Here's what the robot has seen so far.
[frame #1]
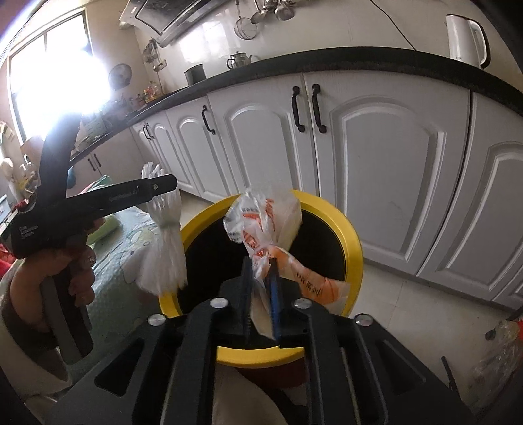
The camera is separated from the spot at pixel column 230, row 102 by 23 inches.
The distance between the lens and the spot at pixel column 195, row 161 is 40 inches.
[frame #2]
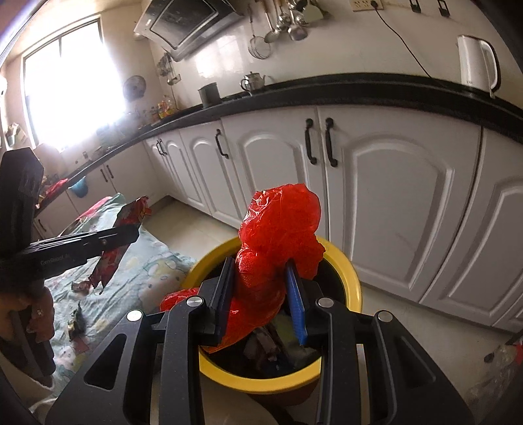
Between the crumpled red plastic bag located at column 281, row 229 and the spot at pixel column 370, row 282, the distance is 27 inches.
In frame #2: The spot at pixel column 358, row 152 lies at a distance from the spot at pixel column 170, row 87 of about 85 inches.
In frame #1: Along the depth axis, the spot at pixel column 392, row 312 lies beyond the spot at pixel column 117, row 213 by 7 inches.
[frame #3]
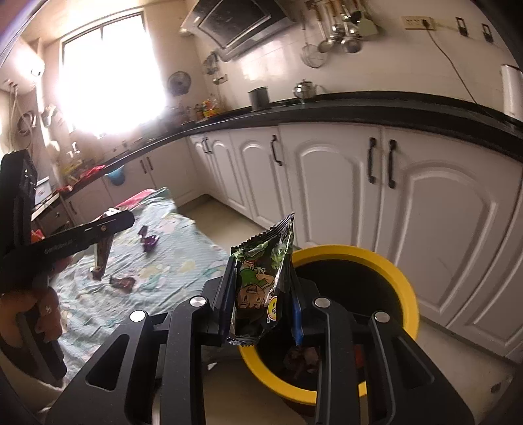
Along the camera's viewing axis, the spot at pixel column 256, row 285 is 4 inches out.
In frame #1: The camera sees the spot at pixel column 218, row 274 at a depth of 15 inches.
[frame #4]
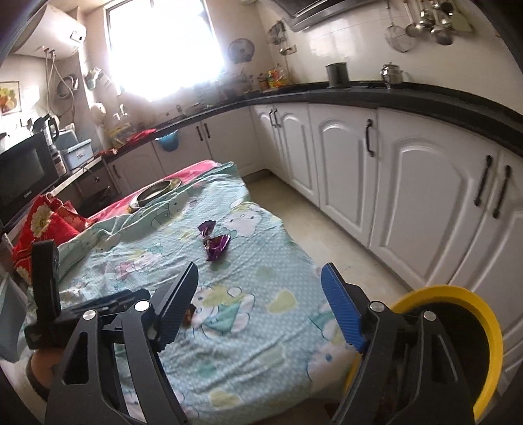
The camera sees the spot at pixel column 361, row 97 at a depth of 19 inches.
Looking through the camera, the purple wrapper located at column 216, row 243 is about 13 inches away.
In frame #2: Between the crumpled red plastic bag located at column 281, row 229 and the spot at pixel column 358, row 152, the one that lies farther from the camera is the spot at pixel column 358, row 152.
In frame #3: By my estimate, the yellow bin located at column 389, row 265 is 11 inches from the camera.
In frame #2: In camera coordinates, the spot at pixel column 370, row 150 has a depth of 15 inches.
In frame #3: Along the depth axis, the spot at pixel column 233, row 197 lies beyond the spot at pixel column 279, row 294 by 51 inches.
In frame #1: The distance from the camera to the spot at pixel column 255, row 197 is 8 inches.
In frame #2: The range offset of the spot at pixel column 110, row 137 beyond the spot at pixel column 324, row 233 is 37 inches.
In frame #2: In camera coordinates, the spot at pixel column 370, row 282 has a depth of 24 inches.
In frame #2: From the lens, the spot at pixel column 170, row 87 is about 67 inches away.
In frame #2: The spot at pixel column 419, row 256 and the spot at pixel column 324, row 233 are 13 inches apart.
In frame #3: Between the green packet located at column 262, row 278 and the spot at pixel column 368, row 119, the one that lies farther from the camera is the spot at pixel column 368, row 119.
